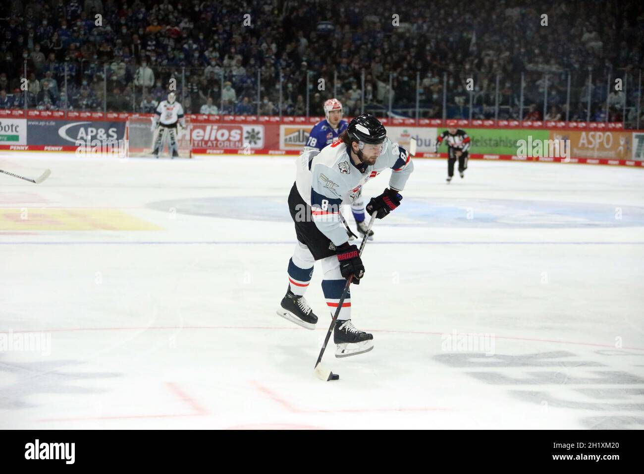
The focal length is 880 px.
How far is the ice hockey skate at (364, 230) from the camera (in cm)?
1013.3
